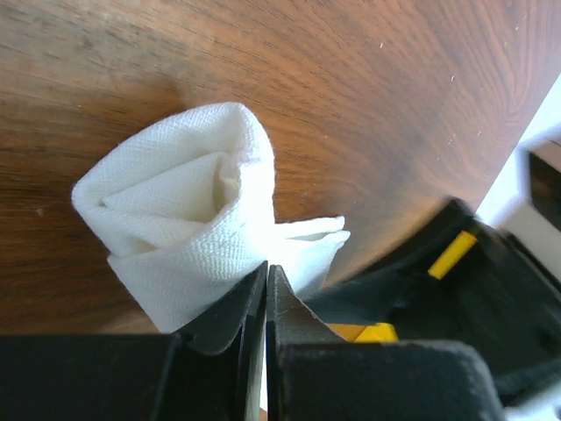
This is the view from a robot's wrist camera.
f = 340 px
Give me the range from the camera to the surface at (8, 185).
a: 33.7 centimetres
b: 3.6 centimetres
c: 16.0 centimetres
d: 7.6 centimetres
d: 7.6 centimetres
For this image, is the surface at (218, 40) less than 4.9 centimetres away from the camera?
a: No
b: Yes
a: No
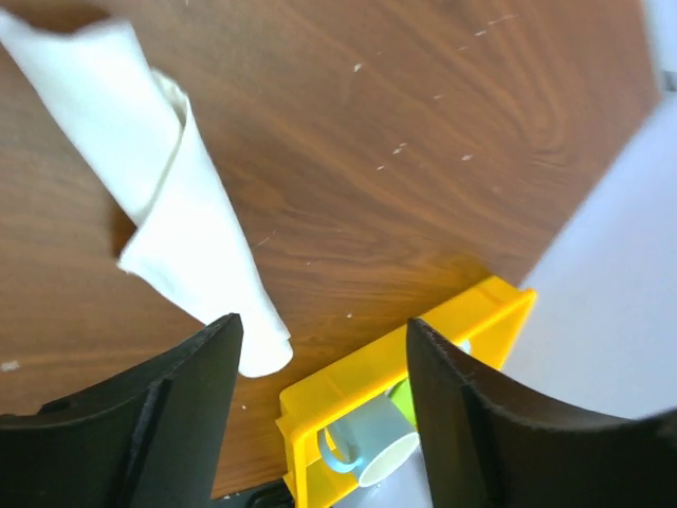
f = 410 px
Give me the range from the camera to the surface at (467, 309).
a: 52.6 centimetres
b: 96.6 centimetres
a: 52.6 centimetres
For this image, is the surface at (148, 139) less than 40 centimetres away from the camera?
a: Yes
b: No
a: Yes
